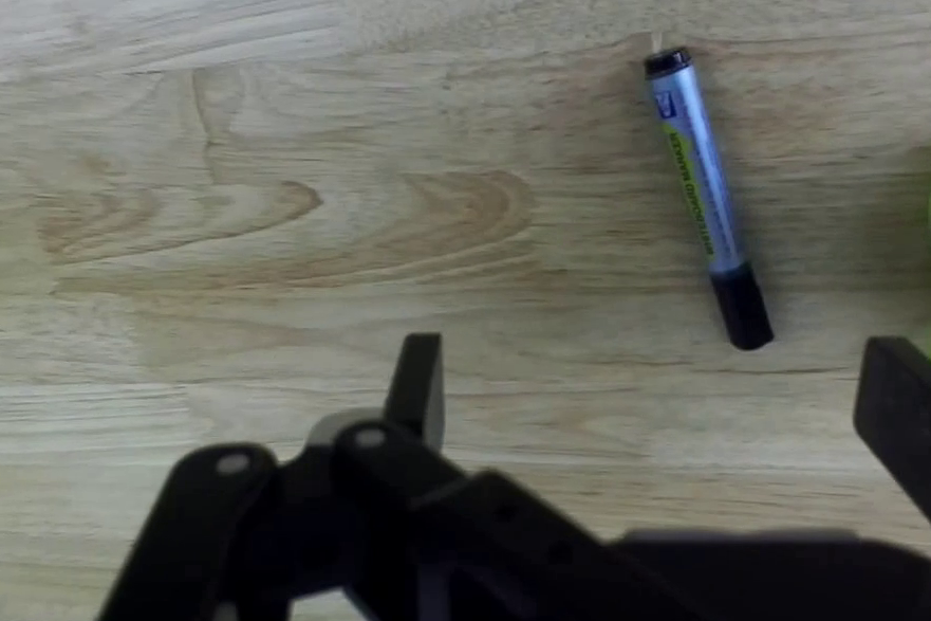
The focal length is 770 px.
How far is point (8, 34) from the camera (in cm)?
33.7
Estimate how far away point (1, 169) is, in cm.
36.3
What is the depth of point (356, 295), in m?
0.360
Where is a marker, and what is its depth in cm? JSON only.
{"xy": [672, 81], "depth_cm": 28.6}
